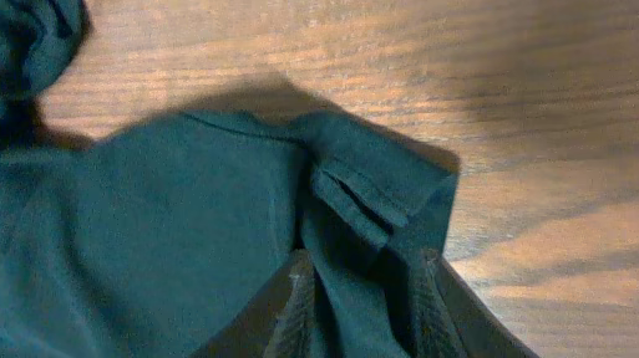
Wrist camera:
<question>how far left-right is the fabric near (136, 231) relative to the hand
Give it in cm. Digits only. Use signs: + is right.</question>
<answer>-12.3</answer>
<question>Would moving the gripper 4.3 cm in its pointing direction leave it still before the fabric?</question>
<answer>Yes</answer>
